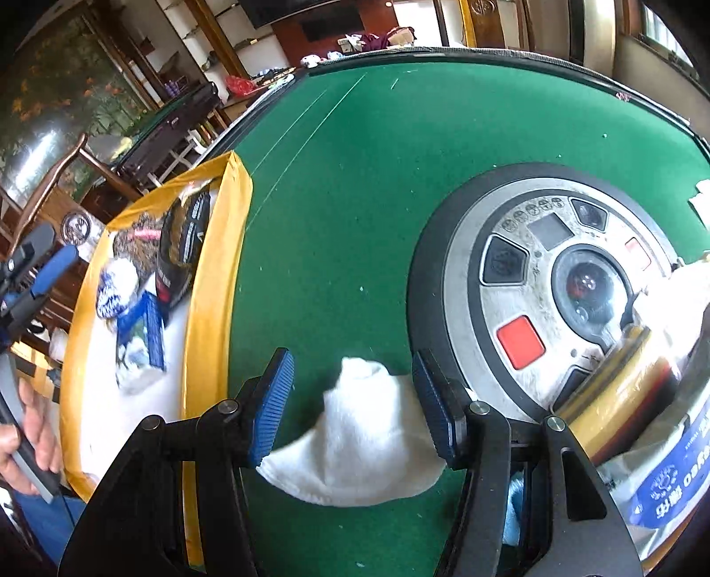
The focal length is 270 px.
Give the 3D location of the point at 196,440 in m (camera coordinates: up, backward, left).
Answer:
(-0.045, -0.064, 0.047)

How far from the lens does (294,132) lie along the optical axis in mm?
287

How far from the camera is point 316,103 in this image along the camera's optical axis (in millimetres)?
320

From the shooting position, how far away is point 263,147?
292 millimetres

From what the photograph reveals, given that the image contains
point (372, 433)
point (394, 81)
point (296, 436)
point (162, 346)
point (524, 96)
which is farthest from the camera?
point (394, 81)

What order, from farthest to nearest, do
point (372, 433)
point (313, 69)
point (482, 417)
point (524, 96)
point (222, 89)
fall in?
point (222, 89) → point (313, 69) → point (524, 96) → point (372, 433) → point (482, 417)

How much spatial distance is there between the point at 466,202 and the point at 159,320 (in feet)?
0.820

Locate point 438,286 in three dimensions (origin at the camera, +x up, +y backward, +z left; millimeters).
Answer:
(2, -148, -49)

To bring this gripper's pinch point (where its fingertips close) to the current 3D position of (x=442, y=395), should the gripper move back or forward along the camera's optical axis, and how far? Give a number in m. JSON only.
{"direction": "back", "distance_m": 0.047}

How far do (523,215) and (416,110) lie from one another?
0.573 feet

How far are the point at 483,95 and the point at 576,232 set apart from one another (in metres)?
0.214

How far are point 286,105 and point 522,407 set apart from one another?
0.462m

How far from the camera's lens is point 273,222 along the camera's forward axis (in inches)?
8.44

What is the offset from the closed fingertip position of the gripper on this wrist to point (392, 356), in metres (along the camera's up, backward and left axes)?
(0.002, -0.009, -0.021)

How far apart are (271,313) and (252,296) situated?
0.078 feet

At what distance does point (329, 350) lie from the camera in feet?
0.492

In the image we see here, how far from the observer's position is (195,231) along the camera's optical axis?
18.7 cm

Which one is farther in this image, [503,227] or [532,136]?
[532,136]

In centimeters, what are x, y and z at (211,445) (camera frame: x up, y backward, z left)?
(-4.2, -5.8, 3.8)

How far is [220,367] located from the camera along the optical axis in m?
0.149

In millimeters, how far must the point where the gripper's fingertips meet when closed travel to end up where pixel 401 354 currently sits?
27

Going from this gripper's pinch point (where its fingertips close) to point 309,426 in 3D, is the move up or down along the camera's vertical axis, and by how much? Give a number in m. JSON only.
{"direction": "down", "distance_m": 0.037}

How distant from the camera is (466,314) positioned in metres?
0.136

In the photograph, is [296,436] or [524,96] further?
[524,96]

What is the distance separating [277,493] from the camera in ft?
0.387

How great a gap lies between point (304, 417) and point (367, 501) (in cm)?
5.9

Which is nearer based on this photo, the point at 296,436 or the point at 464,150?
the point at 296,436
